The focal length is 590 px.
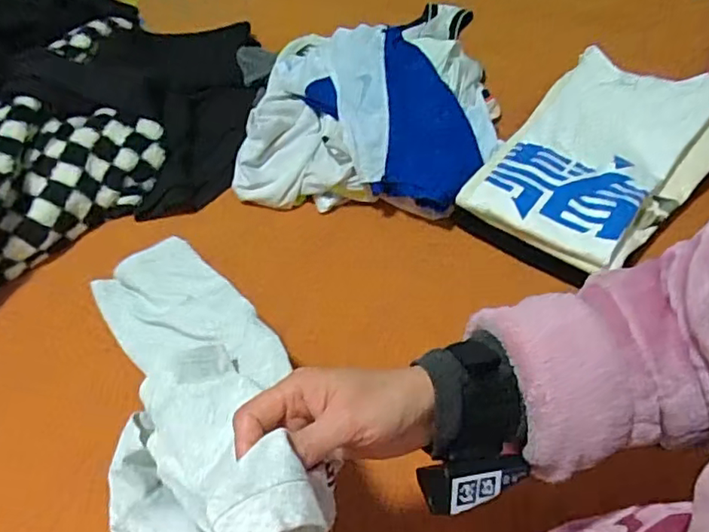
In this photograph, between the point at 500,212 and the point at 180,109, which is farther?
the point at 180,109

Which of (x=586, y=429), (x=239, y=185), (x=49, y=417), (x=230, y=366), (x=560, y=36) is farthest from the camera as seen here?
(x=560, y=36)

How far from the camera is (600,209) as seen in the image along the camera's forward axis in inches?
27.69

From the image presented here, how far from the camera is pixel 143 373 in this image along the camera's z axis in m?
0.643

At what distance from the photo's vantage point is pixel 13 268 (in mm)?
742

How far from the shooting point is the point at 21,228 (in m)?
0.712

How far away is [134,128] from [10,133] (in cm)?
15.2

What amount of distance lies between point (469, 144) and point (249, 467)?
641mm

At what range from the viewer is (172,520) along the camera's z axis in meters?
0.432

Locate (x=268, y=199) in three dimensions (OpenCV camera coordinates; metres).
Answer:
(-0.120, -0.092, 0.816)

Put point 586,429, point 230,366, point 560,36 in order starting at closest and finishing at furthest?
point 586,429 < point 230,366 < point 560,36

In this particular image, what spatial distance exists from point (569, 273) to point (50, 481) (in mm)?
596

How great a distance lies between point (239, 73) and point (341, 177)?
29.3 cm

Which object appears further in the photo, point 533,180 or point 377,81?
point 377,81

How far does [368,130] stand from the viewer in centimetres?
79.2

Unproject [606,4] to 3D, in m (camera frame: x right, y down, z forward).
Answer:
(0.504, -0.524, 1.209)

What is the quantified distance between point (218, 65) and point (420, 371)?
2.419ft

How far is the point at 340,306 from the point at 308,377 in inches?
19.14

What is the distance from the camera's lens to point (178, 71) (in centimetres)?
89.7

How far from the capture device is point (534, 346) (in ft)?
1.164

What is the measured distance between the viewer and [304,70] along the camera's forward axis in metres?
0.875

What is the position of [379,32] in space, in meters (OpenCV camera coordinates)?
(0.036, -0.349, 0.890)

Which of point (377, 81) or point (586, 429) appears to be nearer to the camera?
point (586, 429)
